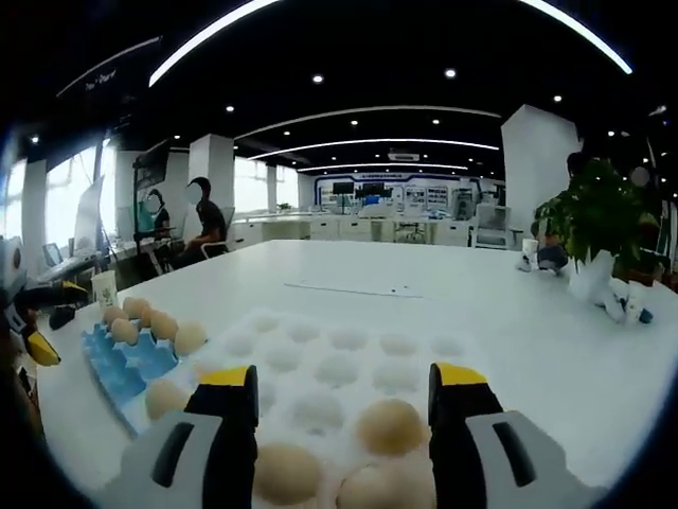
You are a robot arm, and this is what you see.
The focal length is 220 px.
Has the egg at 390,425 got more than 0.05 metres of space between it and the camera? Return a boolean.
True
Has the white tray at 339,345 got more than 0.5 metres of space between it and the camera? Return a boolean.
False
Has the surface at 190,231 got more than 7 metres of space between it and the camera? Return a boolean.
False
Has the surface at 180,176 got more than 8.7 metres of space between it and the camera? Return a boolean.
False
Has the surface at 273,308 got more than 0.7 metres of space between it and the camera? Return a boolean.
False
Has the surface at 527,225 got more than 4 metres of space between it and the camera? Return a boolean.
False
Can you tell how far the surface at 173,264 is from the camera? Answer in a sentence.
The distance from the camera to the surface at 173,264 comes out to 1.60 metres.
